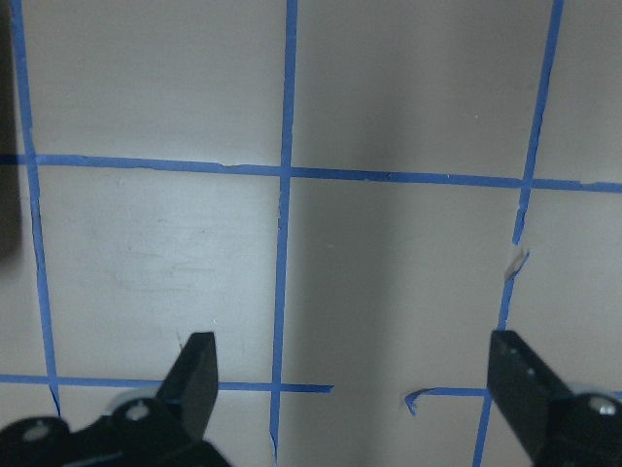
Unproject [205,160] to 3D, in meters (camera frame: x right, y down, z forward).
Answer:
(-0.107, -0.068, 0.430)

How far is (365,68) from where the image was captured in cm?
41.5

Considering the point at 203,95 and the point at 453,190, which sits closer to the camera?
the point at 203,95

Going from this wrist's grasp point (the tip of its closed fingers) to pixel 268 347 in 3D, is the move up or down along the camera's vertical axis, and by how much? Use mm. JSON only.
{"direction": "down", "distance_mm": 84}

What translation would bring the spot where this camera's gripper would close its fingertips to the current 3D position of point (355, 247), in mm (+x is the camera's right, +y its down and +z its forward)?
(25, -23, 298)

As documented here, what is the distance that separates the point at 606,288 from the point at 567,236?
3.03 inches

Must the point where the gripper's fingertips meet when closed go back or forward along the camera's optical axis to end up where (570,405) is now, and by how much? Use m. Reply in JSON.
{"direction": "back", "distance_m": 0.055}

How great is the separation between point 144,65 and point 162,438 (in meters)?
0.391

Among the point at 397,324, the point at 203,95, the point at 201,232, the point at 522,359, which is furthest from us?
the point at 397,324

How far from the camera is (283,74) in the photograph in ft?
1.358

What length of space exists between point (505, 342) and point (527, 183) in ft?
1.178

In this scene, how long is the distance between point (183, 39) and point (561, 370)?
20.30 inches

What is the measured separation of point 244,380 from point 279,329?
0.072 metres

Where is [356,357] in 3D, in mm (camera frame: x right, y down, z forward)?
(40, 135, 488)

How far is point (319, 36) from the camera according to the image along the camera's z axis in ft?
1.335

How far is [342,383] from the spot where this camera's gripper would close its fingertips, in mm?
360

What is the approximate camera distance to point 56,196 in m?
0.432

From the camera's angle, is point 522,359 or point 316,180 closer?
point 522,359

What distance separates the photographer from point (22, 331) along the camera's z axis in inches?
18.31

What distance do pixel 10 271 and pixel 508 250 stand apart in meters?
0.501

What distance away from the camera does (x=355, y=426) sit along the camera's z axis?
510 mm

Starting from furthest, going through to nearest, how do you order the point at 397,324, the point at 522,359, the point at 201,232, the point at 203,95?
the point at 397,324 → the point at 201,232 → the point at 203,95 → the point at 522,359

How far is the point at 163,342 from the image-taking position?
475 mm

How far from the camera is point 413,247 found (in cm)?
46.0

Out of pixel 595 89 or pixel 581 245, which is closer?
pixel 595 89

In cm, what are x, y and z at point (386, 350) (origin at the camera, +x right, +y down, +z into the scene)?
(7.2, 12.7, 48.8)

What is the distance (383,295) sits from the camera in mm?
472
